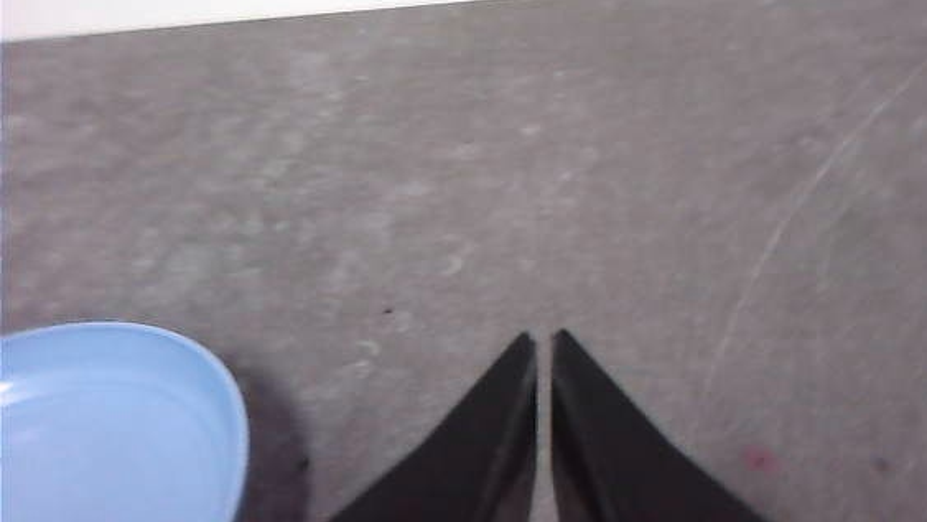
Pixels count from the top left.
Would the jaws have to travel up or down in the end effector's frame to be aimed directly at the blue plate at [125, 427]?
Down.
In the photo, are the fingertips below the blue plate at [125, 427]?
No.
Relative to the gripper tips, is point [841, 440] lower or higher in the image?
Lower.
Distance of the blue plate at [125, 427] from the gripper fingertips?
Approximately 24.2 cm.
